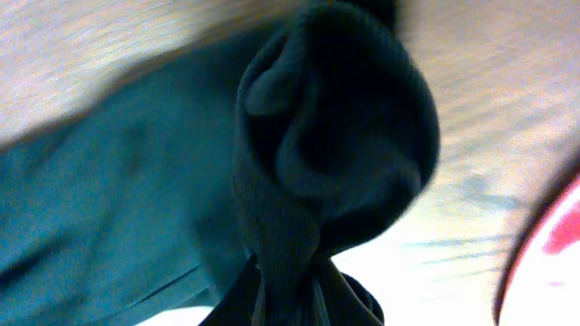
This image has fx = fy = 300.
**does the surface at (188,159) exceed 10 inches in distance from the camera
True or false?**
False.

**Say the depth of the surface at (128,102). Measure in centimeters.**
Around 14 centimeters.

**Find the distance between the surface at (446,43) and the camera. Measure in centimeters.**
Around 14 centimeters.

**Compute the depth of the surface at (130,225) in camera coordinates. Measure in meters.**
Around 0.17 meters.

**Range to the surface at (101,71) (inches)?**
Around 5 inches.

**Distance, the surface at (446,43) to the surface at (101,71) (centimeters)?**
Around 17 centimeters.

